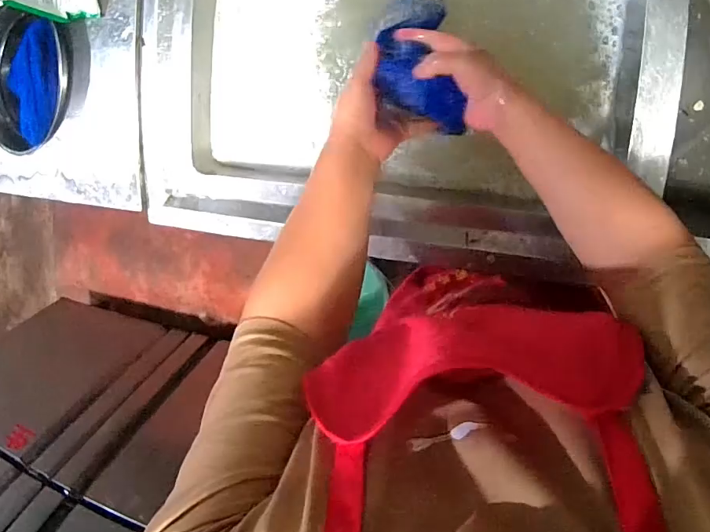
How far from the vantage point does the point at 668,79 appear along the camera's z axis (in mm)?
388

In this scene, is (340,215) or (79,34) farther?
(79,34)

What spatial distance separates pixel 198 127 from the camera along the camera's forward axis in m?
0.570

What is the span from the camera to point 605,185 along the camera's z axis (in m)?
0.341

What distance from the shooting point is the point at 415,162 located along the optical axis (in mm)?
572

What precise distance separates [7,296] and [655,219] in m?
2.193

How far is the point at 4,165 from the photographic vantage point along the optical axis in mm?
633

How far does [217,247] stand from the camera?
139.8 centimetres

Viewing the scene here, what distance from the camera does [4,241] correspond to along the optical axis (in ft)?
5.386

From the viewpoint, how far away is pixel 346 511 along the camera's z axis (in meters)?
0.210

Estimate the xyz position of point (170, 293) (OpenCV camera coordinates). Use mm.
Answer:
(-609, 98, 1512)

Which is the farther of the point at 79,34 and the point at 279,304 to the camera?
the point at 79,34

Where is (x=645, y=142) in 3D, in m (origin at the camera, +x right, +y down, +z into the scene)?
(0.297, -0.124, 0.419)

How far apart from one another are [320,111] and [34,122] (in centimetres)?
38.4

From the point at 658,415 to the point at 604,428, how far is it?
0.030m

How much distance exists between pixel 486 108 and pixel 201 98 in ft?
1.148

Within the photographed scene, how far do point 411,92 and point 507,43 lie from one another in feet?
0.578

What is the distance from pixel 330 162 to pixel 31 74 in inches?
16.38

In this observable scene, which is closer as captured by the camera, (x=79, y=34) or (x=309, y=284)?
(x=309, y=284)

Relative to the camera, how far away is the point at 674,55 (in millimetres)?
376

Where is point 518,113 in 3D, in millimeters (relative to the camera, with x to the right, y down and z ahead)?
(141, -132, 387)
